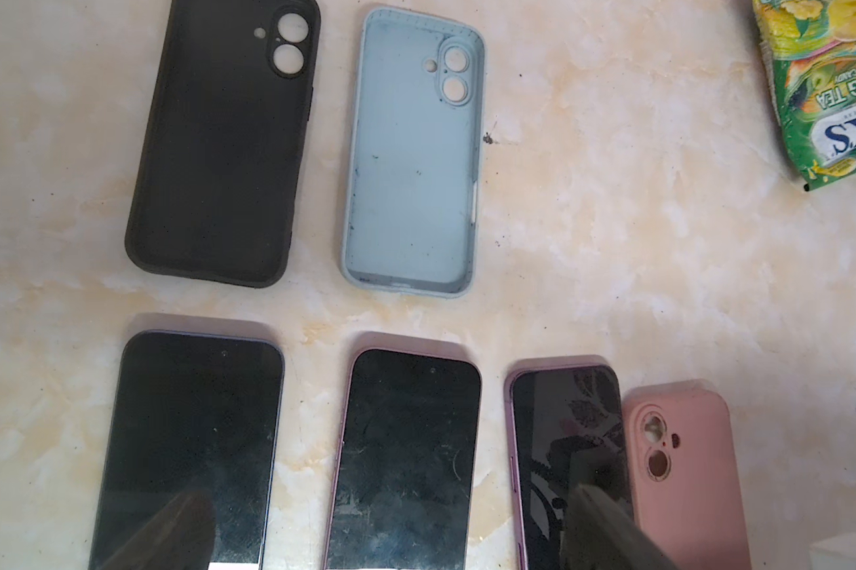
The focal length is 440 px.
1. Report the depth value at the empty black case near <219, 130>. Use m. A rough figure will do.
Roughly 0.22 m.
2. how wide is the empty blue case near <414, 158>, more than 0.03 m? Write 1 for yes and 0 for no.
1
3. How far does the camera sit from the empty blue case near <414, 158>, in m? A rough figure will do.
Roughly 0.25 m.
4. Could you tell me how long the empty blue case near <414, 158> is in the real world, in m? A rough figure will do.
Roughly 0.16 m.
